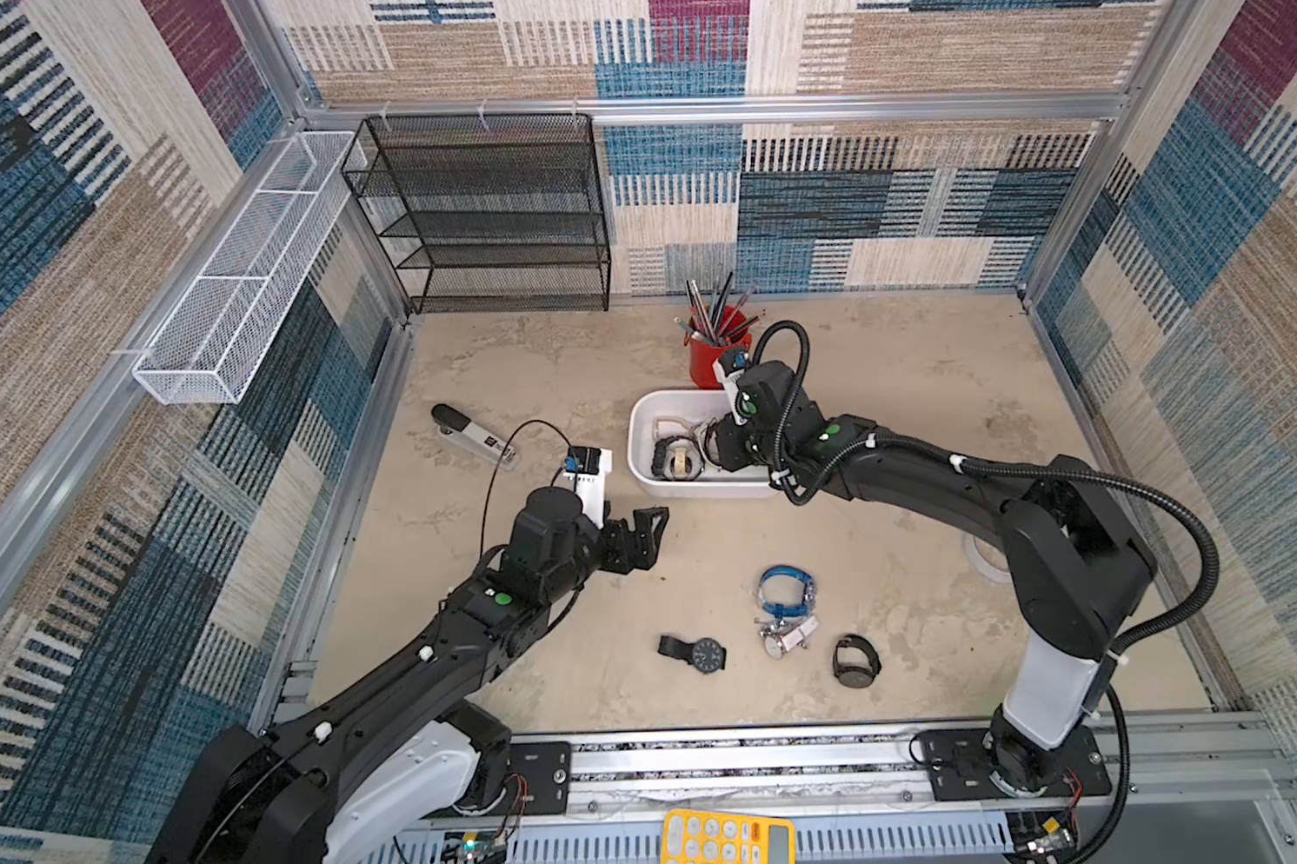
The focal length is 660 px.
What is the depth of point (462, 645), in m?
0.565
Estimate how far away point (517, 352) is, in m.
1.162
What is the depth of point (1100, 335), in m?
1.077
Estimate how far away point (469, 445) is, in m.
1.006
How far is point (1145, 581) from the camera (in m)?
0.506
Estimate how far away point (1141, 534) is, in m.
0.984
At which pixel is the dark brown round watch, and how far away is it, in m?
(854, 675), 0.797 m
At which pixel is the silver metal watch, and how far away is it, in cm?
(779, 638), 81.6 cm
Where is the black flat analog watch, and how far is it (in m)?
(706, 654), 0.829 m
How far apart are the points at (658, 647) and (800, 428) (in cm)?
34.6
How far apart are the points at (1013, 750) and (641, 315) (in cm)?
84.1
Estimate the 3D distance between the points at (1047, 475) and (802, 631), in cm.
41.9
